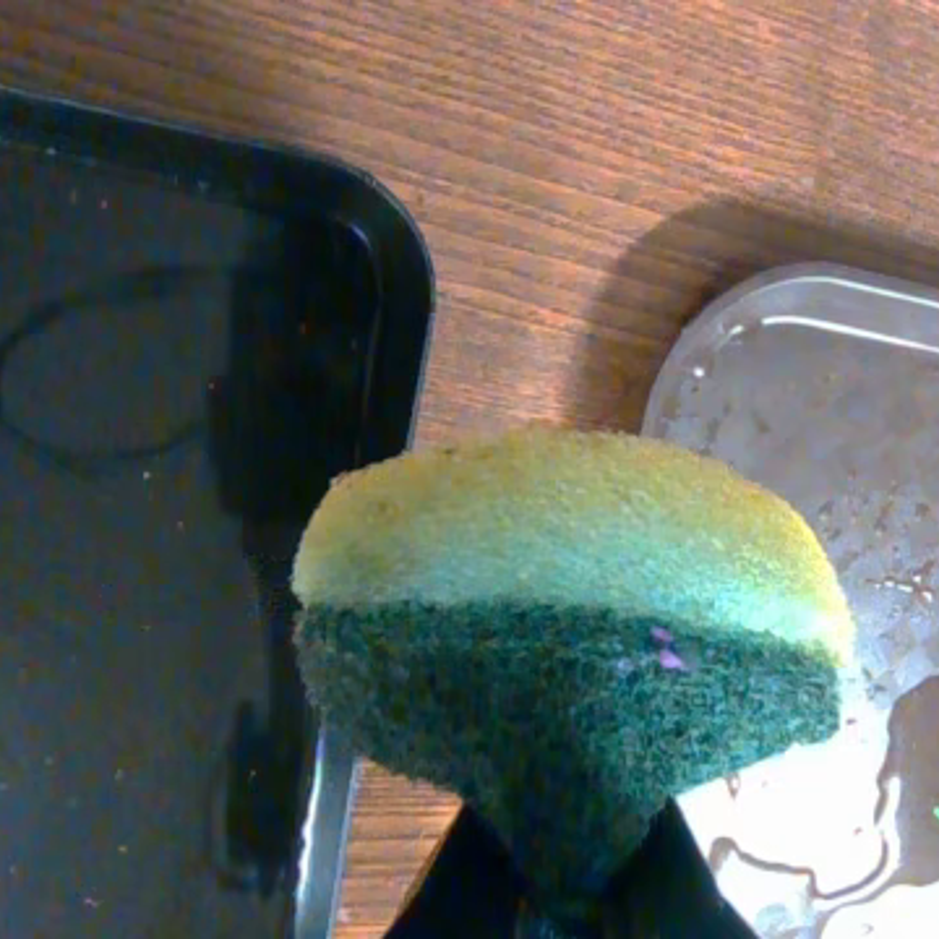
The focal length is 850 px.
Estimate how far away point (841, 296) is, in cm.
23.3
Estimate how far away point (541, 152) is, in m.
0.211
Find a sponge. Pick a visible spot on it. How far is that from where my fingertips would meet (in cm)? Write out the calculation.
Where the fingertips would meet: at (570, 771), depth ≈ 9.5 cm
Sponge: at (580, 629), depth ≈ 7.4 cm
Forward = object depth - fingertip depth = 7.4 - 9.5 = -2.1 cm
Right of the fingertips ≈ 0.1 cm
Down from the fingertips ≈ -2.0 cm
Straight-line distance = sqrt(forward^2 + right^2 + down^2) = sqrt((-2.1)^2 + 0.1^2 + (-2.0)^2) = 2.9 cm
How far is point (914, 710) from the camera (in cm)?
28.0
